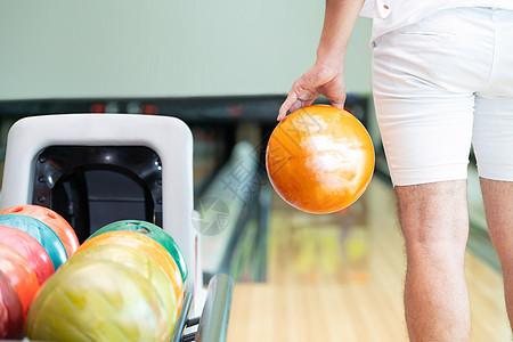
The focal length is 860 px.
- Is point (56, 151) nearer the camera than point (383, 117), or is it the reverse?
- point (383, 117)
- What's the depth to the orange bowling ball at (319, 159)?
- 1.70 m
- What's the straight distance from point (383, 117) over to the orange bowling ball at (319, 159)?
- 0.18 m
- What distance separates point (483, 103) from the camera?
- 1.77 m
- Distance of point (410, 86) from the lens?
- 1.71 m
